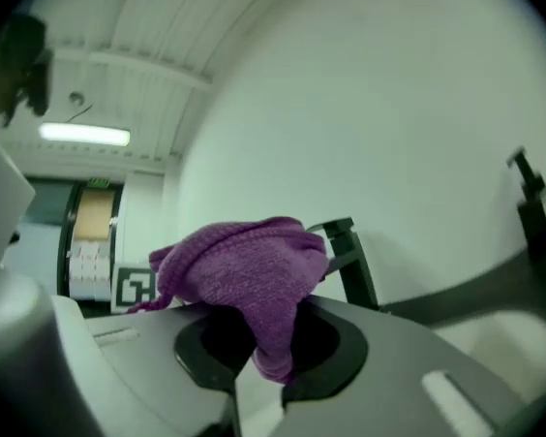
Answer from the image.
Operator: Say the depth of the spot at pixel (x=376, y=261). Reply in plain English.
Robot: Its depth is about 247 mm.
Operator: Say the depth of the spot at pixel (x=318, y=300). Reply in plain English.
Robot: Its depth is about 83 mm.
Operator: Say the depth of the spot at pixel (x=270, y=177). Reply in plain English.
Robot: Its depth is about 489 mm.
